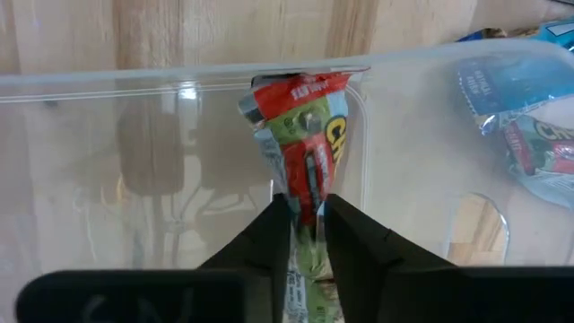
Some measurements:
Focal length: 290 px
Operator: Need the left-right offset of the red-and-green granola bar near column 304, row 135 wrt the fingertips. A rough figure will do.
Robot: left: 5 millimetres
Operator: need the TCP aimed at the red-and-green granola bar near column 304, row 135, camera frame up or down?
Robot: up
